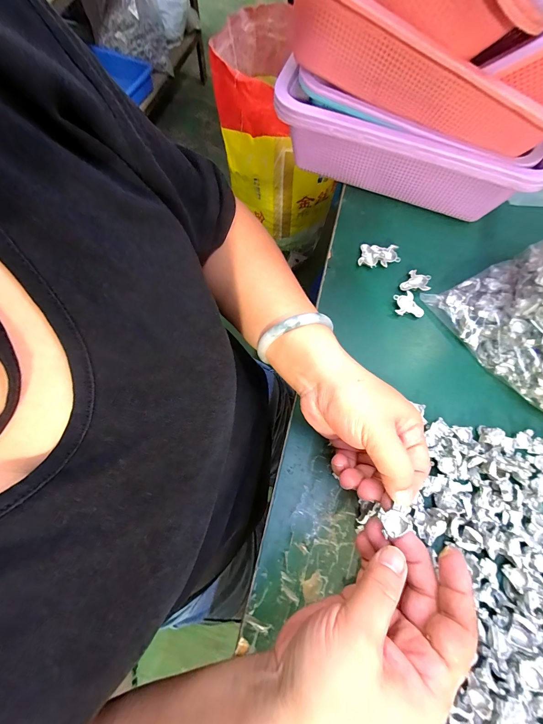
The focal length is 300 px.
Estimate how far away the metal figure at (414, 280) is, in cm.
33.6
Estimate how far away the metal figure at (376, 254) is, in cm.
34.7
